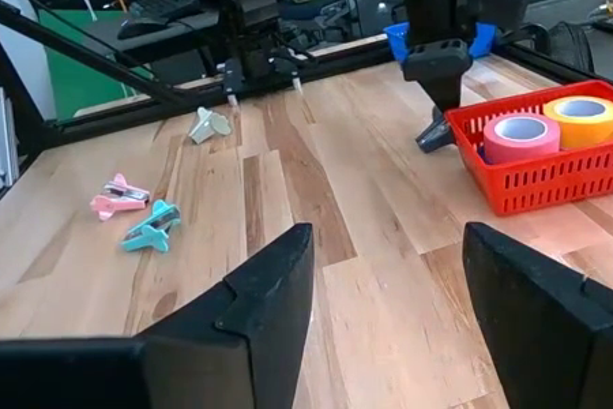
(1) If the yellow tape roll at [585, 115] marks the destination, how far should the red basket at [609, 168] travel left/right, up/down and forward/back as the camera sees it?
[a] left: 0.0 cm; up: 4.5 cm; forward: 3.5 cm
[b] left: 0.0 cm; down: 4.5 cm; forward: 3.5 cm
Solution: [a] left: 0.0 cm; up: 4.5 cm; forward: 3.5 cm
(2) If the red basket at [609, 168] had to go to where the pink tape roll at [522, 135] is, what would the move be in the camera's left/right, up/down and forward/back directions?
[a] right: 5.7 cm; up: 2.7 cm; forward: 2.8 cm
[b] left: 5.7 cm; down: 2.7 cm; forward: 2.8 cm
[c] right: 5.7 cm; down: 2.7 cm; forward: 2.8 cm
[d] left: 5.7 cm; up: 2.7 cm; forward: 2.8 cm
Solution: [d] left: 5.7 cm; up: 2.7 cm; forward: 2.8 cm
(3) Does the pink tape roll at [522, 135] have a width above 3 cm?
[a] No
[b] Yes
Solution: [b] Yes
